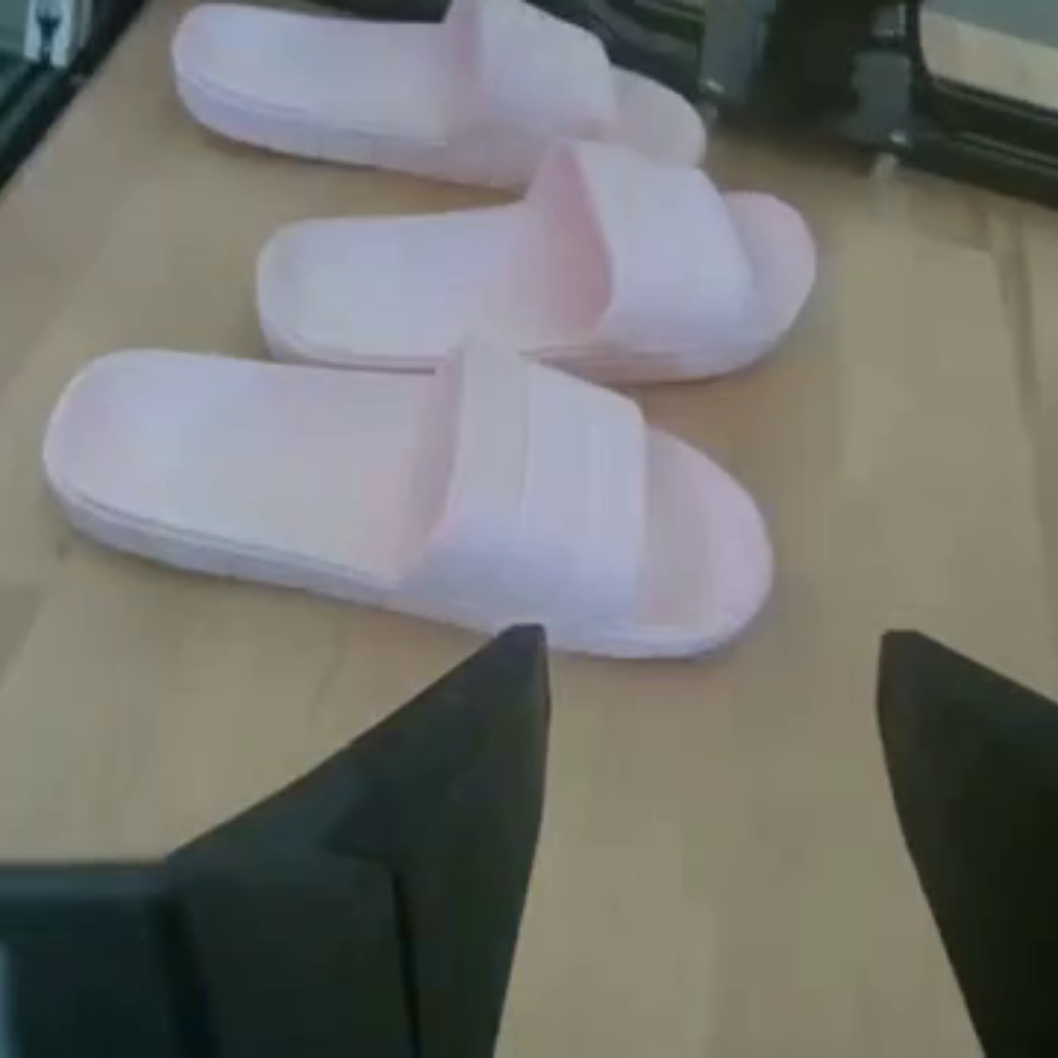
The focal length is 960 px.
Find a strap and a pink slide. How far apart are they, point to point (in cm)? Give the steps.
Strap: pixel (539, 533), depth ≈ 30.6 cm
Pink slide: pixel (468, 498), depth ≈ 30.0 cm
Difference in the image plane ≈ 2.4 cm
Depth difference = 30.6 - 30.0 = 0.6 cm
Distance = sqrt(difference in the image plane^2 + depth difference^2) = sqrt(2.4^2 + 0.6^2) = 2.5 cm
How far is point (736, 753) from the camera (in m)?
0.340
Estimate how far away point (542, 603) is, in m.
0.312
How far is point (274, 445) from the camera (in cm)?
33.8
